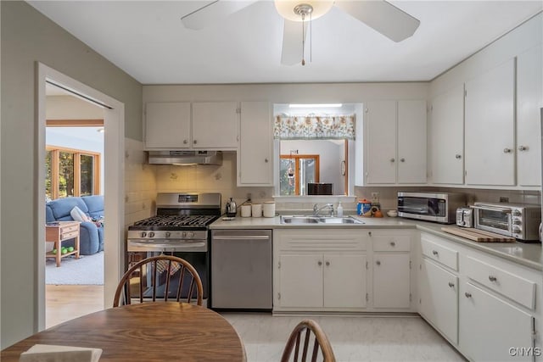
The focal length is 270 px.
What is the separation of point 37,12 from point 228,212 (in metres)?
2.19

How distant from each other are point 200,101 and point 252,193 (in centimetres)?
122

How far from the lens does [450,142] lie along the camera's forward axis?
8.16ft

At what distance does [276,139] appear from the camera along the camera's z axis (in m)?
3.24

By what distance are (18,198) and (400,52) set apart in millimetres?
2889

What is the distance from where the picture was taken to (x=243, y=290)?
8.41ft

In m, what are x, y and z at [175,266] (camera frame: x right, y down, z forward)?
(-0.92, 0.82, 2.53)

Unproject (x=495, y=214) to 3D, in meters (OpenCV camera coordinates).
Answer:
(1.66, 0.24, 1.96)

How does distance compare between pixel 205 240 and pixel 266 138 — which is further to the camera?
pixel 266 138

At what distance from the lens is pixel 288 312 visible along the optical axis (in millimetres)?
2574

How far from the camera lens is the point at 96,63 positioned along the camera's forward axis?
7.27 ft

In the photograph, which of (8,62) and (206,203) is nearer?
(8,62)

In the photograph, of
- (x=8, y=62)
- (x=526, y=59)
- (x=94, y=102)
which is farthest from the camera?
(x=94, y=102)

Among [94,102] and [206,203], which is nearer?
[94,102]

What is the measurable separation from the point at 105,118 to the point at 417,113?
3.18 m

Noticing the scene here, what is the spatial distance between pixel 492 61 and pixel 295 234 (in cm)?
211

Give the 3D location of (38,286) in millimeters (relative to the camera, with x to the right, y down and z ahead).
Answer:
(-1463, 661, 1665)

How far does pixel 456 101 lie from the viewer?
7.91ft

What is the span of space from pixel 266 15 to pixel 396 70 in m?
1.54

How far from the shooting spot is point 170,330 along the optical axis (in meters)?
1.07

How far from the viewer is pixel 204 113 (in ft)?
9.77

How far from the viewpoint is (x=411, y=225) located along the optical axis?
98.6 inches

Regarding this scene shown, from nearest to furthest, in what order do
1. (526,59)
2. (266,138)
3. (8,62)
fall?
(8,62) < (526,59) < (266,138)
